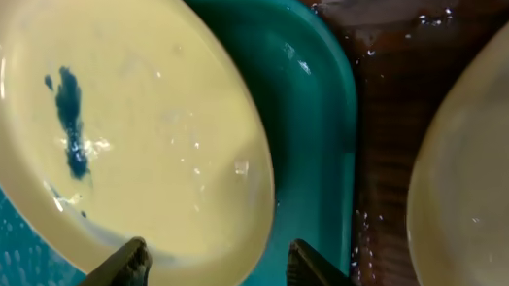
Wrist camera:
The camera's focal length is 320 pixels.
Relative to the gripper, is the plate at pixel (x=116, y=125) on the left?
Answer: yes
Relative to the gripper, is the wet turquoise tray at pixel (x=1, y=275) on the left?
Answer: yes
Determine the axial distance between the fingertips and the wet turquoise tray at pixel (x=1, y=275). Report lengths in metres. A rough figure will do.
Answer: 0.15 m forward.
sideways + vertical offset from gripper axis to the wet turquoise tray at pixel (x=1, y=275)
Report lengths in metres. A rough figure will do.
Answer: 0.21 m left, then 0.17 m down.
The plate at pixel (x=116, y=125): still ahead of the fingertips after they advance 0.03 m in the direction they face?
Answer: yes
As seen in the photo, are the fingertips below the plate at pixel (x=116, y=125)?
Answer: Yes.
